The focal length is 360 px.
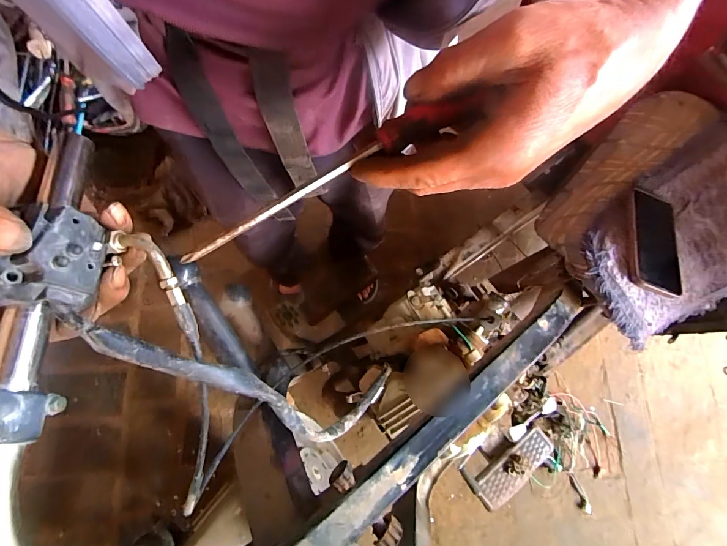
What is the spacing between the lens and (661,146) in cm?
58.7

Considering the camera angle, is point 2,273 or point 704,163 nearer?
point 2,273

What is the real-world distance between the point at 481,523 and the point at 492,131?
129.3 centimetres

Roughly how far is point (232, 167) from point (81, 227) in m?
0.243

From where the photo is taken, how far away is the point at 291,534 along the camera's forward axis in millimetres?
413

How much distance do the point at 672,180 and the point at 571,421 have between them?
866 mm

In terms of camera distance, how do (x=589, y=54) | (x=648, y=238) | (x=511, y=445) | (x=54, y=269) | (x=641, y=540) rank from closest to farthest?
(x=589, y=54), (x=54, y=269), (x=648, y=238), (x=511, y=445), (x=641, y=540)

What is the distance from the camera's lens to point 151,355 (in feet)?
0.700

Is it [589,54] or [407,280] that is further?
[407,280]

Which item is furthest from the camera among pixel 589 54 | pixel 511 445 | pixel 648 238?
pixel 511 445

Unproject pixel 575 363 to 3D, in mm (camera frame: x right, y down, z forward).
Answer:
(721, 307, 1241)

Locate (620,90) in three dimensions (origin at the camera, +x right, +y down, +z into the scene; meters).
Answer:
(0.125, -0.089, 0.178)

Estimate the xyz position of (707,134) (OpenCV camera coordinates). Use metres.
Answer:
(0.534, -0.214, 0.567)

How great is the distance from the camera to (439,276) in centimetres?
100.3

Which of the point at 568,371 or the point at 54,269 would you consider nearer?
the point at 54,269

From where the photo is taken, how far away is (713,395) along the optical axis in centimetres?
118.7

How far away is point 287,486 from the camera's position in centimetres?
44.6

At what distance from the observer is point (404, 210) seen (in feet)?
4.428

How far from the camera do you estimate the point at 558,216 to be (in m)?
0.622

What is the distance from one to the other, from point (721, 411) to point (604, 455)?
42.1 centimetres

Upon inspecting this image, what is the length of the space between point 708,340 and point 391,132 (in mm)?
1492

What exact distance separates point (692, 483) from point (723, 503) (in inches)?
4.27

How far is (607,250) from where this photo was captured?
0.519 m
